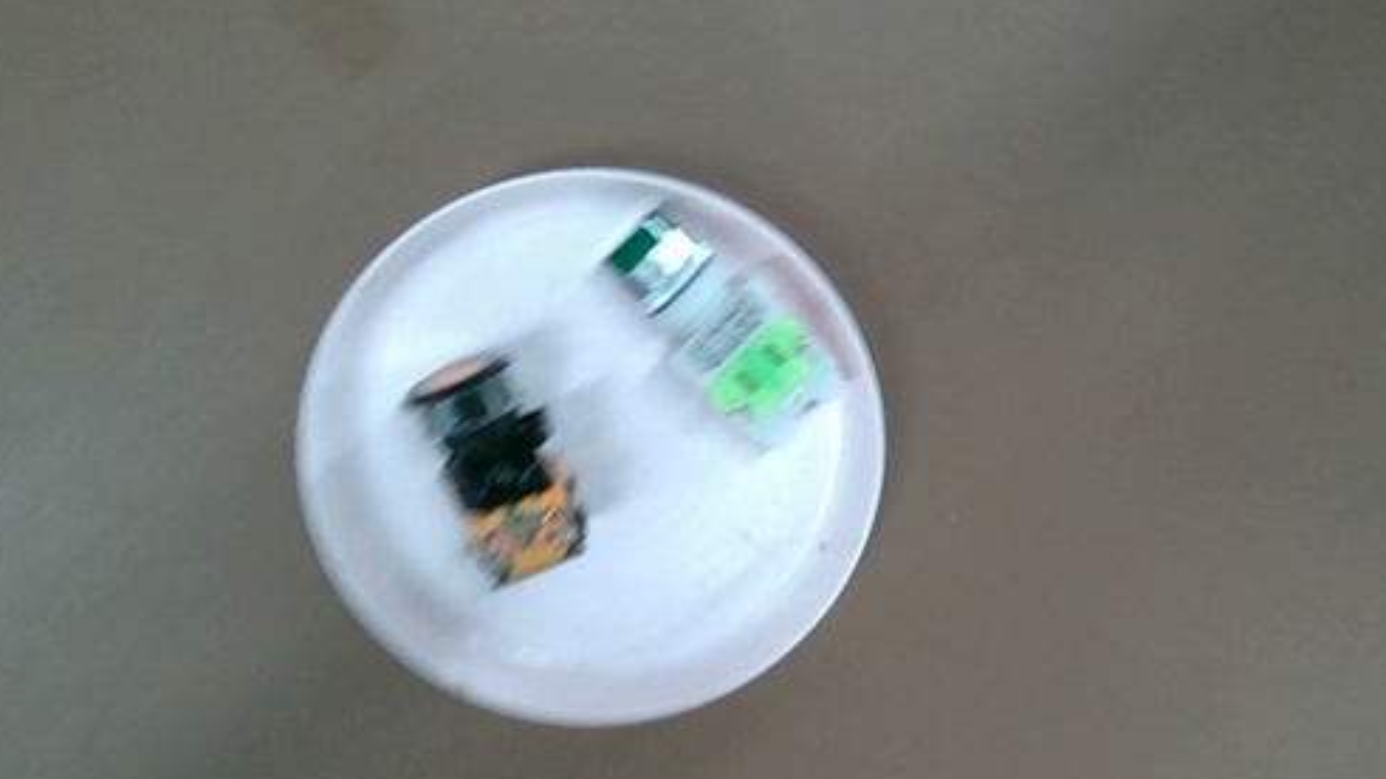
| the plate real width (millimeters) | 188 |
| the switch z distance from camera (millimeters) | 337 |
